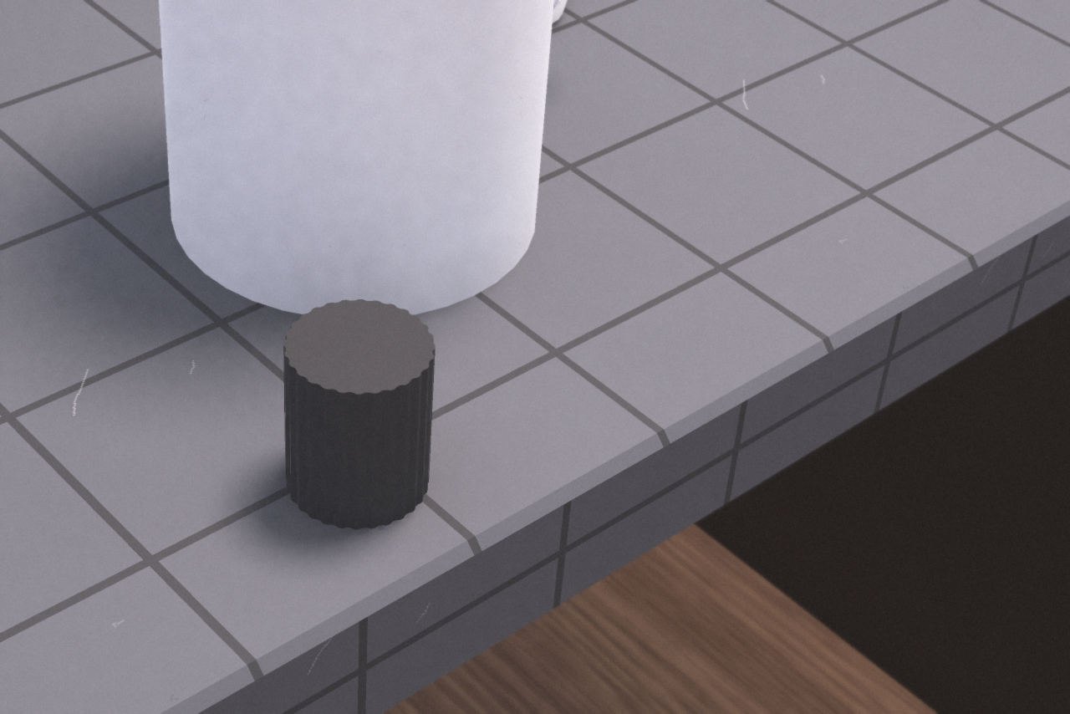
1. I'm trying to figure out if the cap at (358, 412) or the point at (254, 206) is closer to the camera. Which? Tell me briefly.
I'd say the cap at (358, 412).
2. what depth is the point at (792, 520) at
Round it. Tell me briefly.
Roughly 126 centimetres.
3. Which is the more distant of the point at (295, 4) and the point at (153, 91)? Tell me briefly.
Probably the point at (153, 91).
4. How far into the scene is the point at (602, 706), counting from the camera? Round it. Tell me briefly.
It's about 121 centimetres away.
5. How far into the scene is the point at (198, 25), counting from the camera? Round it. Tell me briefly.
Roughly 35 centimetres.
6. The point at (409, 493) — depth? Round it. Tell me briefly.
Estimated at 33 centimetres.
7. Estimate the distance that separates the cap at (358, 412) and the point at (153, 91). Round it. Tell me briefly.
My estimate is 15 centimetres.
